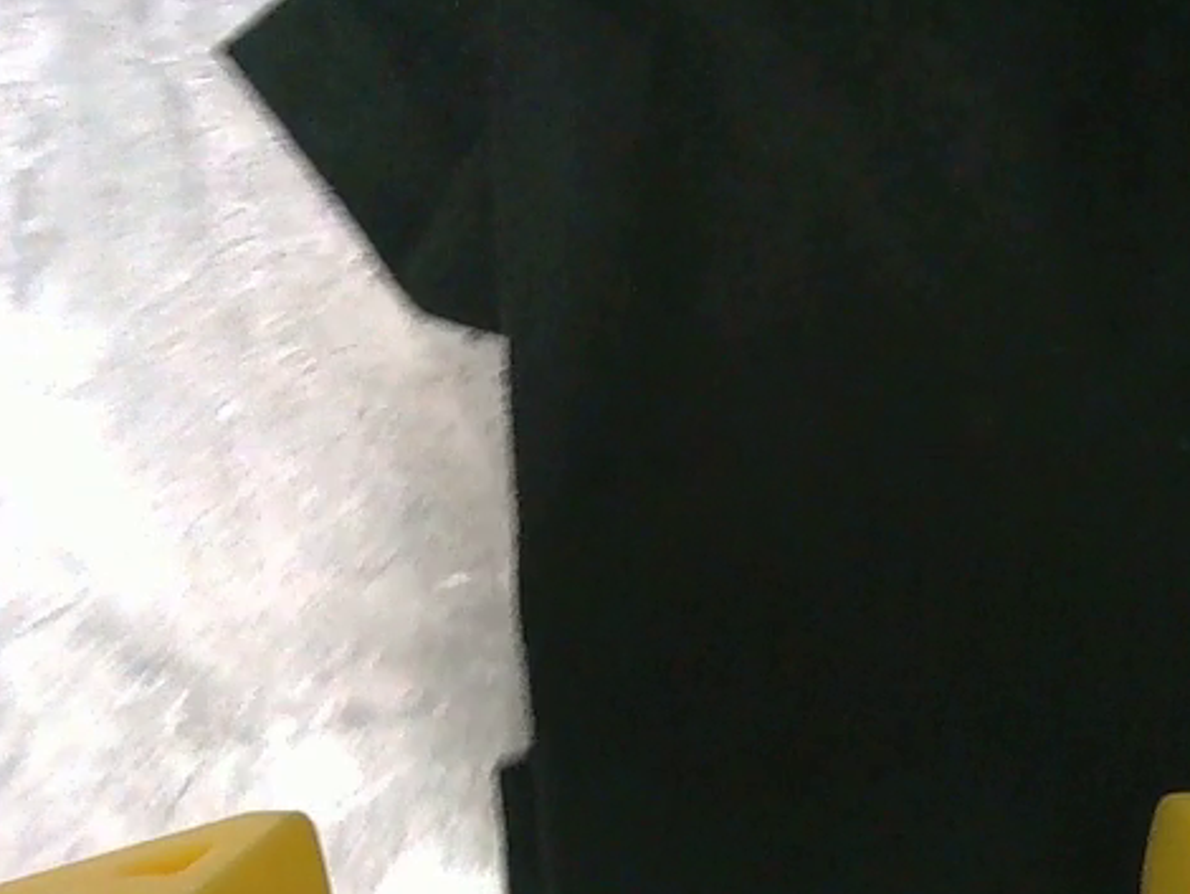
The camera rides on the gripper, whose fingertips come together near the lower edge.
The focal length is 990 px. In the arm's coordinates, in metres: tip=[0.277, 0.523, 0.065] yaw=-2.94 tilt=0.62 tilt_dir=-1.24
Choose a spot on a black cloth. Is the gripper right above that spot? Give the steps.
Black cloth: pixel (993, 267)
Spot straight below the gripper: (761, 795)
Error right in the picture ≈ 0.033 m
Error up in the picture ≈ 0.070 m
Picture right, in the arm's axes = (cos(yaw), sin(yaw)) = (cos(-2.94), sin(-2.94)) = (-0.980, -0.200)
Picture up, in the arm's axes = (-sin(yaw), cos(yaw)) = (0.200, -0.980)
Move = error right · picture right + error up · picture up = 0.033 · (-0.980, -0.200) + 0.070 · (0.200, -0.980) = (-0.018, -0.075) m
Target = tip + move = (0.277, 0.523) + (-0.018, -0.075) = (0.259, 0.448) m
Length of the move = √((-0.018)² + (-0.075)²) = 0.077 m
Lined up (within 0.02 m)? 0.077 ≥ 0.02, so no
